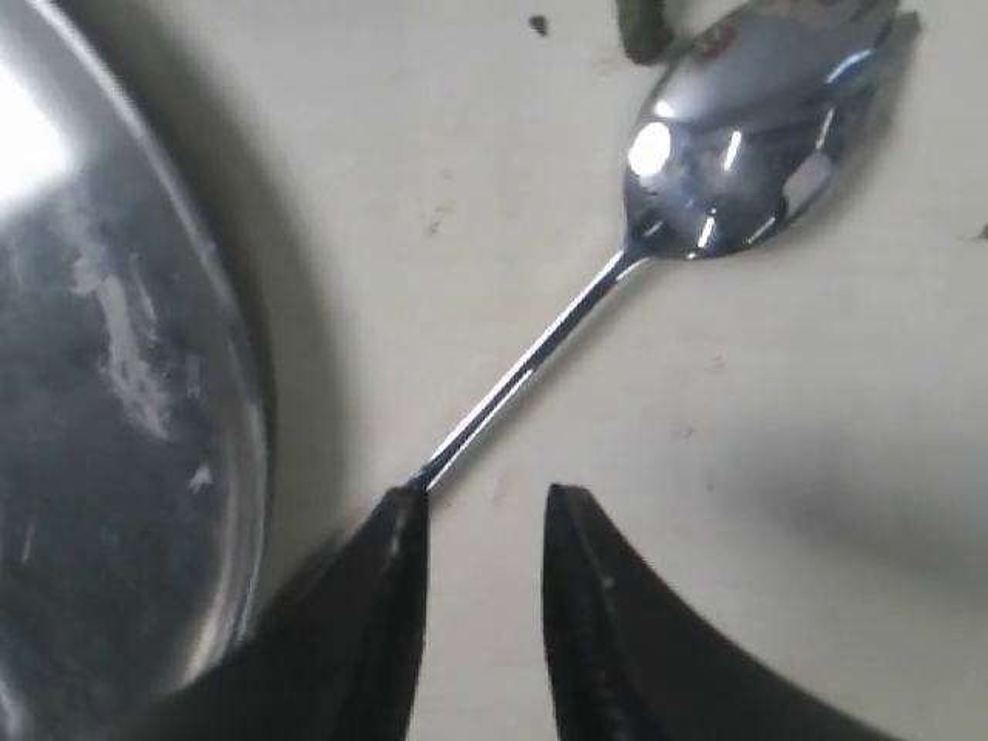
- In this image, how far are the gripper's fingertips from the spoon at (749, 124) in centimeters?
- 8.7 cm
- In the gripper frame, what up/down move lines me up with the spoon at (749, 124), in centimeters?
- 6.0 cm up
